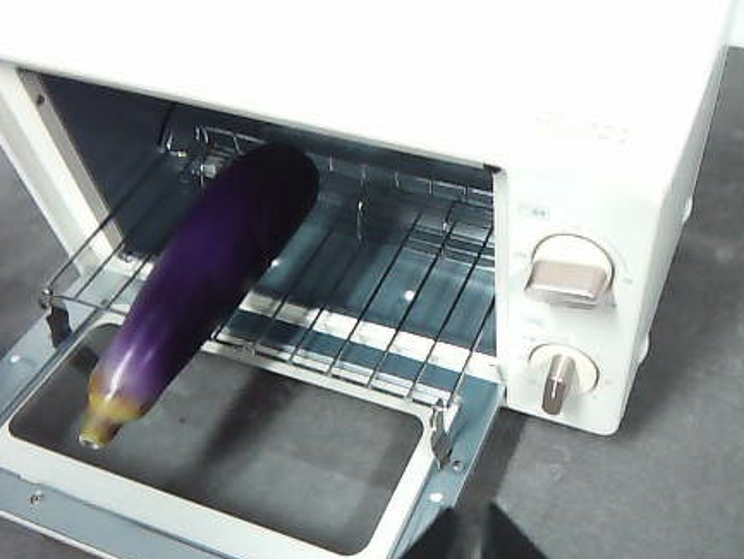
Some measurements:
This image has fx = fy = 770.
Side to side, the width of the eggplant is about 4.8 cm.
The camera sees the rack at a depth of 52.5 cm.
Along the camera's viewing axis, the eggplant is 42.2 cm out.
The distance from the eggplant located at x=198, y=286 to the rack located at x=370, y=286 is 13.1 cm.
